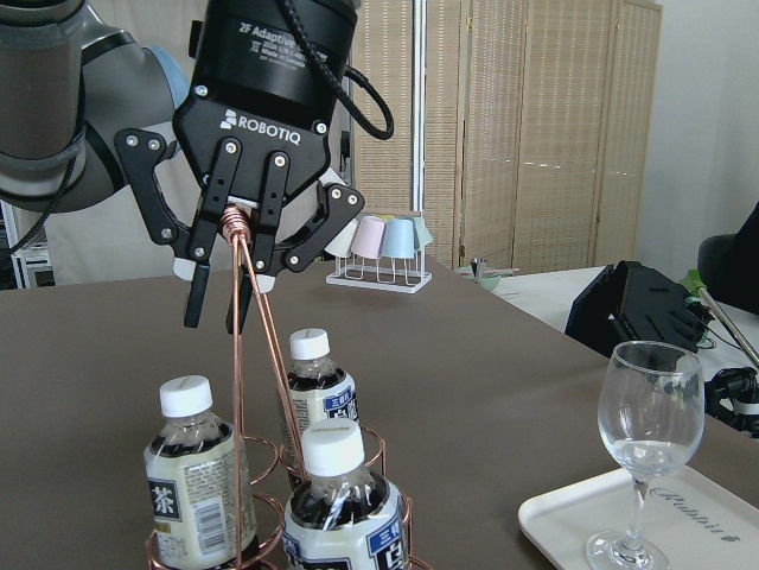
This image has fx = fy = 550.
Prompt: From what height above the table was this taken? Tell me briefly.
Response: The camera is at 382 millimeters.

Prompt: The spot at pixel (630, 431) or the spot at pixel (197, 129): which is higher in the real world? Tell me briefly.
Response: It's the spot at pixel (197, 129).

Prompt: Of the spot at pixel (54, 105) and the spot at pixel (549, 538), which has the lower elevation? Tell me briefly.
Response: The spot at pixel (549, 538) is lower.

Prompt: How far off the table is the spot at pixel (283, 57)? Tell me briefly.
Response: Its height is 408 millimeters.

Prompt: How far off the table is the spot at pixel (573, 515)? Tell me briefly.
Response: Its height is 0 millimeters.

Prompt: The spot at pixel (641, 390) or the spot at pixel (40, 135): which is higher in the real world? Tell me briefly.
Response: The spot at pixel (40, 135) is higher.

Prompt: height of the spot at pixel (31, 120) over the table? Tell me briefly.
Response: Its height is 382 millimeters.

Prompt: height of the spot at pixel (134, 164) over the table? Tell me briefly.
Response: It's 360 millimeters up.

